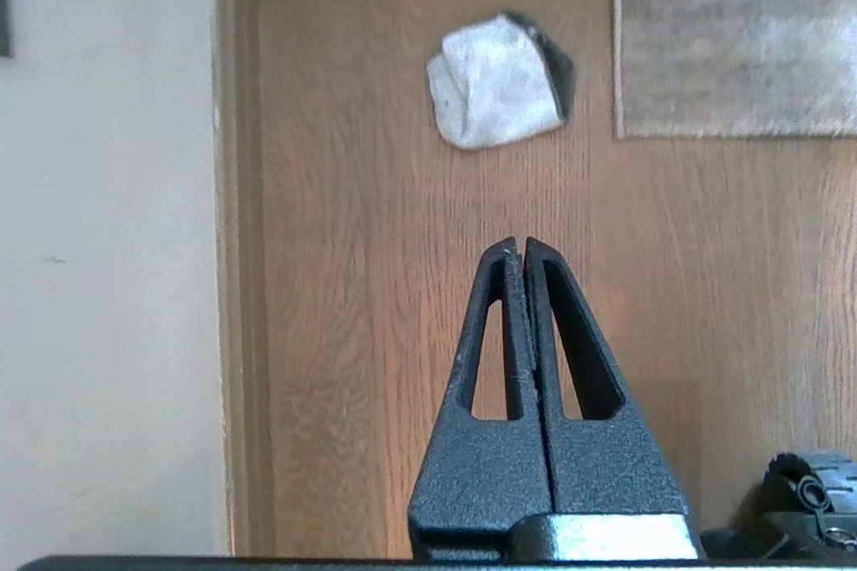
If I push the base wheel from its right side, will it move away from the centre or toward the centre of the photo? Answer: toward the centre
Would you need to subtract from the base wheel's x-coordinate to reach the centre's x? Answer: yes
